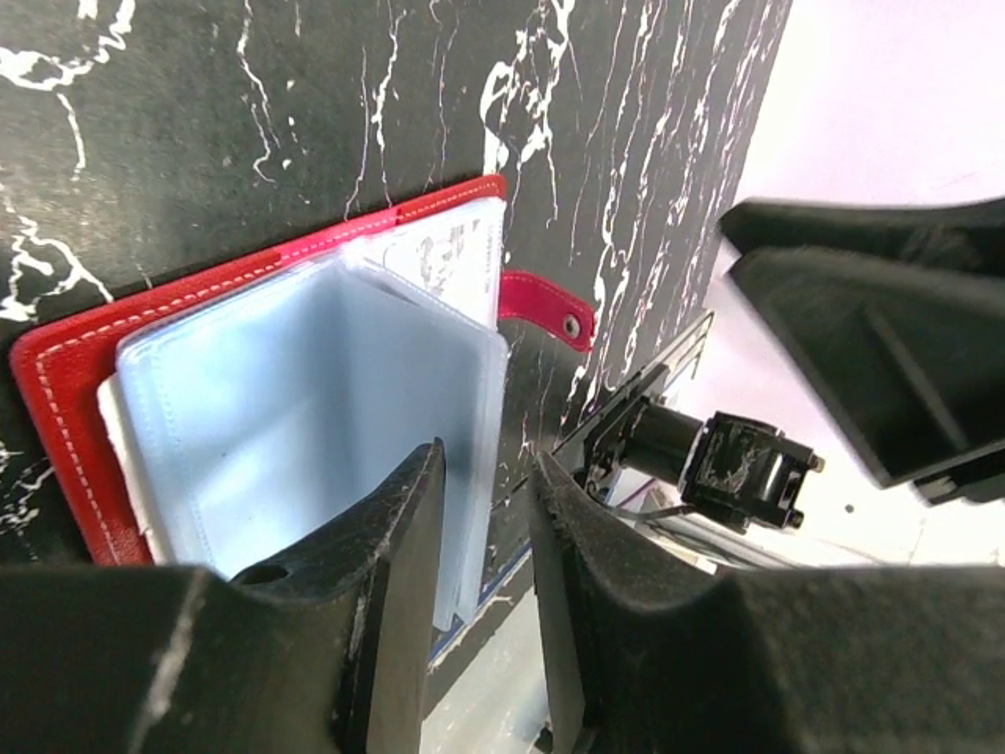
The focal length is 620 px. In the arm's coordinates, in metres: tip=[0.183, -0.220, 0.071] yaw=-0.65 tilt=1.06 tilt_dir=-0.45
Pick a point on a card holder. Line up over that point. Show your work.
Card holder: pixel (277, 399)
Spot straight below the gripper: (461, 450)
Offset right in the picture ≈ -0.017 m
Offset up in the picture ≈ 0.011 m
Picture right, in the arm's axes = (cos(yaw), sin(yaw)) = (cos(-0.65), sin(-0.65)) = (0.796, -0.605)
Picture up, in the arm's axes = (-sin(yaw), cos(yaw)) = (0.605, 0.796)
Move = offset right × picture right + offset up × picture up = -0.017 × (0.796, -0.605) + 0.011 × (0.605, 0.796) = (-0.007, 0.019) m
Target = tip + move = (0.183, -0.220) + (-0.007, 0.019) = (0.176, -0.201) m
Distance to move = √((-0.007)² + 0.019²) = 0.02025 m
Lined up already (within 0.02 m)? 0.02025 ≥ 0.02, so no
